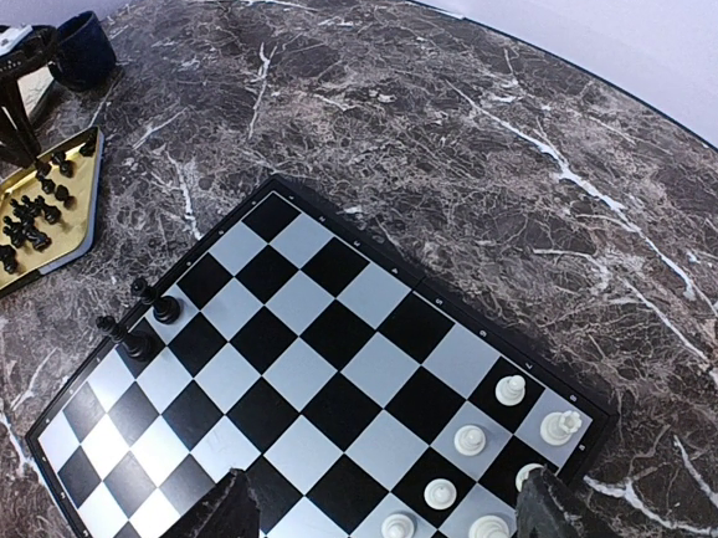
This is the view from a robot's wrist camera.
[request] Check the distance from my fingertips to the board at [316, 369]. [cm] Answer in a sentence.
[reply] From the end effector fingertips to the board at [316, 369] it is 14.4 centimeters.
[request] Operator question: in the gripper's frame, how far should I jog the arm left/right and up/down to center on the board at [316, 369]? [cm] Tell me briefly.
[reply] The gripper should go 4.0 centimeters left and 5.9 centimeters down.
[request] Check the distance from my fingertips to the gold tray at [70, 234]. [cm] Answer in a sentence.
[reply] From the end effector fingertips to the gold tray at [70, 234] it is 38.2 centimeters.
